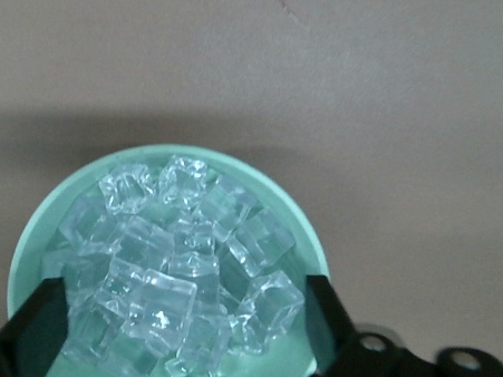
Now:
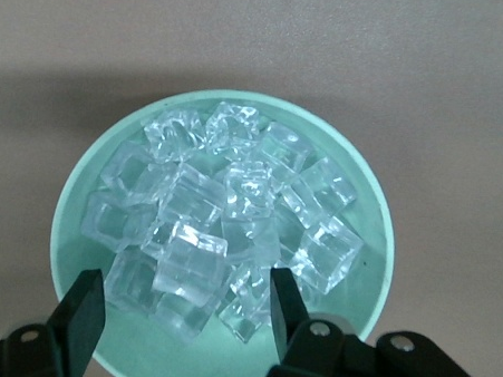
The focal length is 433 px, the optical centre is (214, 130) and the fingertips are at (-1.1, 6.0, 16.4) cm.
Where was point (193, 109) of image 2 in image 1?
[144, 164]
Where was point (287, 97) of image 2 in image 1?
[237, 151]
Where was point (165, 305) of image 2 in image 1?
[115, 349]
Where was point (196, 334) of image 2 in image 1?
out of view
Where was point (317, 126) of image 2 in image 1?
[260, 181]
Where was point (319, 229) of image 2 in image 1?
[266, 282]
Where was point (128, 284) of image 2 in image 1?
[81, 331]
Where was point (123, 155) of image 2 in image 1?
[80, 209]
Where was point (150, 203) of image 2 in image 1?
[106, 253]
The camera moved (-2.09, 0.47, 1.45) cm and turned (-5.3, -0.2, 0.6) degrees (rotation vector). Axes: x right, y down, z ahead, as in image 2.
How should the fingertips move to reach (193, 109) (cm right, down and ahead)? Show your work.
In image 1: (144, 164)
Lens distortion: small
Without the rotation = (144, 164) rotated by (5.3, 0.2, -0.6) degrees = (146, 125)
Parallax in x = 146 - 193 = -47 px
Pixels from centre = 146 - 214 = -68 px
Depth = (focal length · move right - pixels from centre · move ahead) / parallax = (433 · (-2.09) - (-68) · 1.45) / (-47) = (-904.97 - (-98.6)) / (-47) = -806.37 / (-47) = 17.2 cm
Right of the camera = (x - centre x) · depth / focal length = (193 - 214) · 17.2 / 433 = -0.8 cm
Down from the camera = (y - centre y) · depth / focal length = (109 - 130) · 17.2 / 433 = -0.8 cm
From the fingertips = (right, down, depth) - fingertips = (-0.8, -0.8, 17.2) - (-1.1, 6.0, 16.4) = (0.3, -6.8, 0.8) cm
Between the fingers? no
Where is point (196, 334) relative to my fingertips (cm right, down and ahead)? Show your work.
In image 1: out of view, so can't triangulate
Depth ≈ 19.7 cm
Right of the camera = (x - centre x) · depth / focal length = (196 - 214) · 19.7 / 433 = -0.8 cm
Down from the camera = (y - centre y) · depth / focal length = (334 - 130) · 19.7 / 433 = 9.3 cm
From the fingertips = (right, down, depth) - fingertips = (-0.8, 9.3, 19.7) - (-1.1, 6.0, 16.4) = (0.3, 3.3, 3.3) cm
Between the fingers? no
